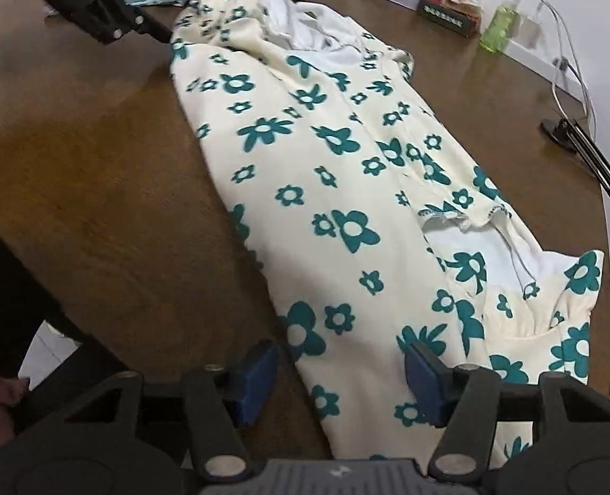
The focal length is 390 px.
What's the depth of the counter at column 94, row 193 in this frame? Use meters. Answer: 0.213 meters
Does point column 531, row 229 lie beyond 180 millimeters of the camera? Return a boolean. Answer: True
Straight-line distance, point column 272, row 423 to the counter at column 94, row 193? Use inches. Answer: 6.5 inches
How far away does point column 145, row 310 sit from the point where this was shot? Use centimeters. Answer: 17.6 centimeters
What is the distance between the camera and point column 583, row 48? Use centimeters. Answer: 51.5 centimeters
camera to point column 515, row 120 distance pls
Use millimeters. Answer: 391 millimeters
